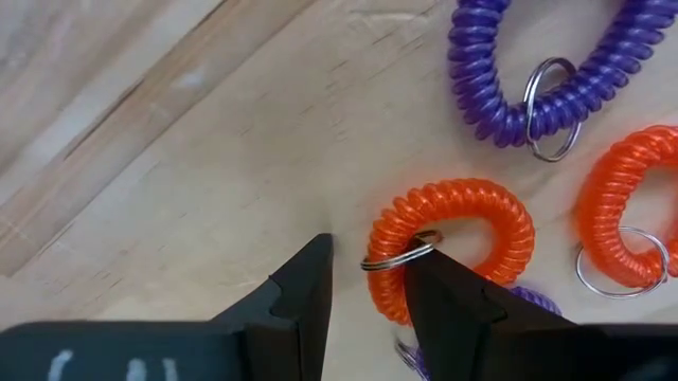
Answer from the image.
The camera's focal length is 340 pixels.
**Question:** For the fingers to point straight at the orange coil keychain at (467, 197), how much horizontal and vertical travel is needed?
**Answer:** 2.2 centimetres right, 2.5 centimetres up

**Question:** Tell me the sideways distance I'd have to cover to line up with the purple coiled spring keychain at (561, 107).
**Answer:** 4.0 centimetres right

**Question:** Compute the depth of the orange coil keychain at (467, 197) in camera coordinates.
**Answer:** approximately 8.7 centimetres

**Question:** Does pointing the jaws straight at the purple coiled spring keychain at (561, 107) require an upward or a downward shift in the gripper camera image?
**Answer:** up

